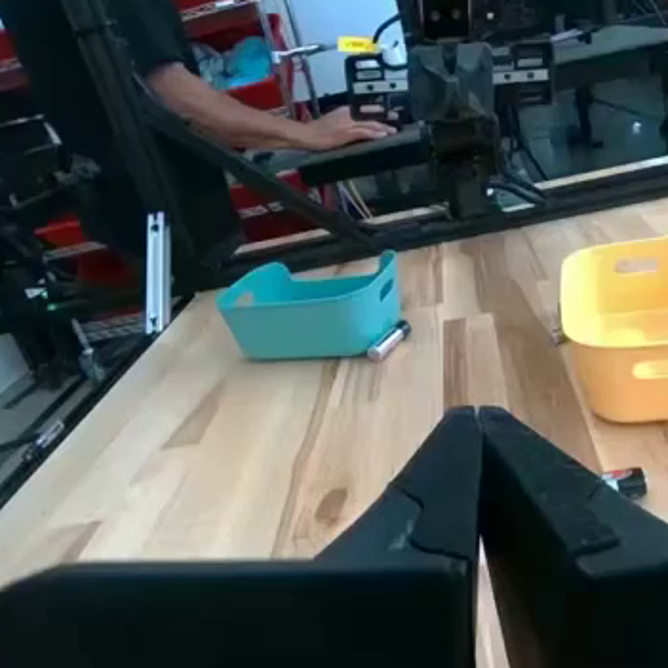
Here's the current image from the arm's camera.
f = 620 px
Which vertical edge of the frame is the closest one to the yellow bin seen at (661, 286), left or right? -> right
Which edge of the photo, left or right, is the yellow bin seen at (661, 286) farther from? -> left
